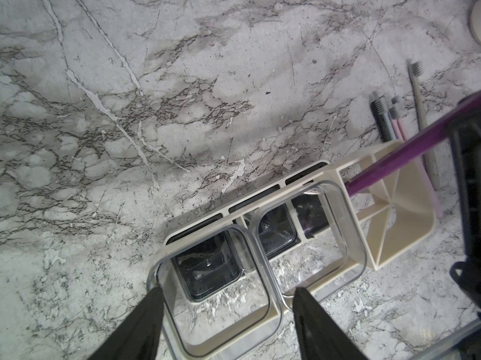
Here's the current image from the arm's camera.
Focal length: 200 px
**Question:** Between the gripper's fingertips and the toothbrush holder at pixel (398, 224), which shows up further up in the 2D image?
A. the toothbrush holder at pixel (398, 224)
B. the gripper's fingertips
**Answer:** A.

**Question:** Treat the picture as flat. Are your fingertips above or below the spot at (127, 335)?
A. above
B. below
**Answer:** A.

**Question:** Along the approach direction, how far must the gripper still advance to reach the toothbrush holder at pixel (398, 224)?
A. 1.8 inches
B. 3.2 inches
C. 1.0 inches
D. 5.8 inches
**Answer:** B.

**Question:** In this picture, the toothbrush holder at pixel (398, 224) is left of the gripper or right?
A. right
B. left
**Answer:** A.

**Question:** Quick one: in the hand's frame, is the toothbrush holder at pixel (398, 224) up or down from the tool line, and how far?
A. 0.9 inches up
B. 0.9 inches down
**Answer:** B.

